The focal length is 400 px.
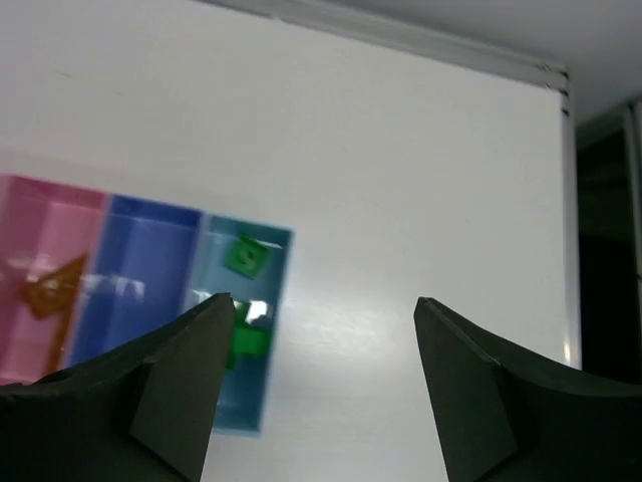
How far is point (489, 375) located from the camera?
0.266ft

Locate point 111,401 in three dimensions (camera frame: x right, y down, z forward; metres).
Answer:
(-0.037, 0.026, 0.066)

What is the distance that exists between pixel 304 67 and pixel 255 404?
0.357m

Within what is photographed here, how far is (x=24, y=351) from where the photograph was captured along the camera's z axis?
337 mm

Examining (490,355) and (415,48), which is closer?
(490,355)

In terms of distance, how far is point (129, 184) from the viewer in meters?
0.383

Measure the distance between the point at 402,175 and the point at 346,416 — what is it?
0.264 meters

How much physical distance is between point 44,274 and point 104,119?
159 mm

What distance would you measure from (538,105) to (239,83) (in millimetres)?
381

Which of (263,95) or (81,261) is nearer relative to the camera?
(81,261)

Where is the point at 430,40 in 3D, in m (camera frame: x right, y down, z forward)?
(0.132, -0.264, 0.505)

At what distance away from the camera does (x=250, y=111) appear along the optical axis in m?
0.423

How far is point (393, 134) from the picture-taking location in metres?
0.456

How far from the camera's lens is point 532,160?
0.493m

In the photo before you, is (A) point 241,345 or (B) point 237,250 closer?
(A) point 241,345

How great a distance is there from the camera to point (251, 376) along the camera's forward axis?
14.60 inches

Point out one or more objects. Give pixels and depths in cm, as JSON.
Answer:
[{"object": "green brick", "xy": [251, 339], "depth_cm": 33.4}]

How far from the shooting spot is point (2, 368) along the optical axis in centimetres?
33.1
